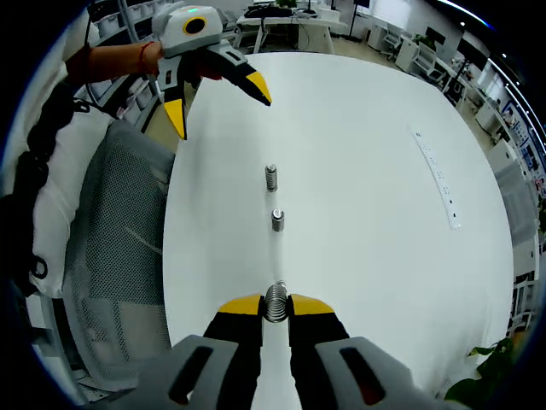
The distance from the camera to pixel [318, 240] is 0.26 m.
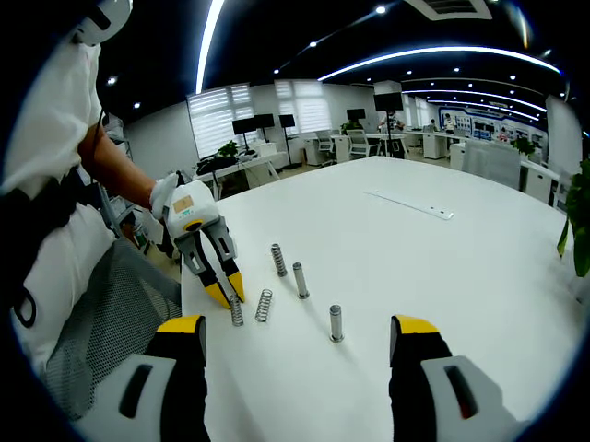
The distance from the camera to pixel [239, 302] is 0.28 m.
